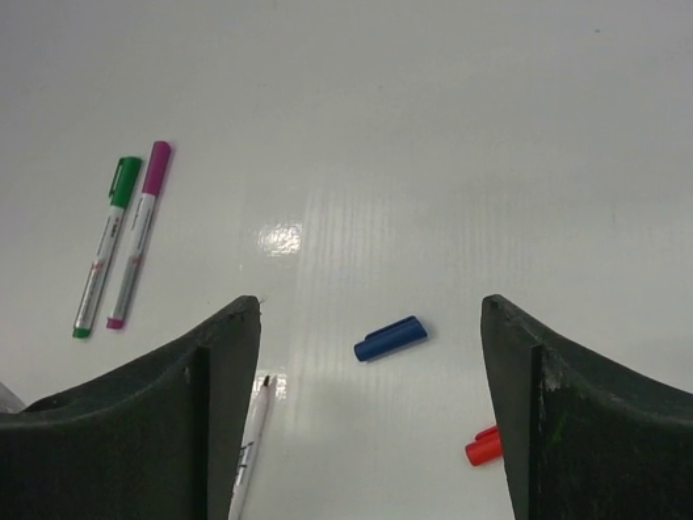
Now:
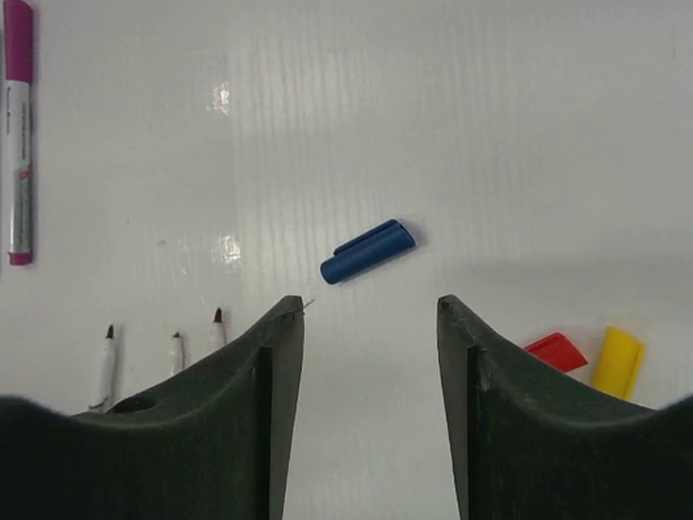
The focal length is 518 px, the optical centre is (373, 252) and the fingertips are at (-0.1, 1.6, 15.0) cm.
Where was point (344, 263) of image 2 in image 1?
[372, 345]
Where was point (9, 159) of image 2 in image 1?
[128, 247]
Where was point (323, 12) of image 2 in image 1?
[379, 172]
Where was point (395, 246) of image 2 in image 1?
[412, 335]
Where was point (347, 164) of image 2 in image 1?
[382, 275]
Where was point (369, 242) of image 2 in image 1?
[393, 330]
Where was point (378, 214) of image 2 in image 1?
[402, 313]
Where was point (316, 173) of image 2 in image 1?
[359, 279]
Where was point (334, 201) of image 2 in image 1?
[370, 300]
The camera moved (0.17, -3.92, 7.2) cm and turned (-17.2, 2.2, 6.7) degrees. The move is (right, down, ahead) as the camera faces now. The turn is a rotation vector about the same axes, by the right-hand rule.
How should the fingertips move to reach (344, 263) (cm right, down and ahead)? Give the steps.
Same point in image 1: (372, 345)
Lens distortion: small
With the camera's turn undone = (372, 345) rotated by (17.2, -2.2, -6.7) degrees = (354, 189)
Disparity in y = 189 - 263 = -74 px
Pixels from centre = 189 - 252 = -63 px
Depth = (focal length * move down - pixels from centre * move ahead) / disparity = (518 * (-3.92) - (-63) * 7.2) / (-74) = (-2030.56 - (-453.6)) / (-74) = -1576.96 / (-74) = 21.3 cm
Right of the camera = (x - centre x) * depth / focal length = (344 - 373) * 21.3 / 518 = -1.2 cm
Down from the camera = (y - centre y) * depth / focal length = (263 - 252) * 21.3 / 518 = 0.5 cm
Offset = (right, down, depth) - fingertips = (-1.2, 0.5, 21.3) - (-0.1, 1.6, 15.0) = (-1.1, -1.1, 6.3) cm
Between the fingers? no
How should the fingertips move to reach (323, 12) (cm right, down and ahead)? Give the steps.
Same point in image 1: (379, 172)
Lens distortion: small, but the shift is too small to rely on once the turn is undone
Depth: about 22.0 cm
Right of the camera = (x - centre x) * depth / focal length = (323 - 373) * 22.0 / 518 = -2.1 cm
Down from the camera = (y - centre y) * depth / focal length = (12 - 252) * 22.0 / 518 = -10.2 cm
Offset = (right, down, depth) - fingertips = (-2.1, -10.2, 22.0) - (-0.1, 1.6, 15.0) = (-2.0, -11.8, 7.0) cm
Between the fingers? no
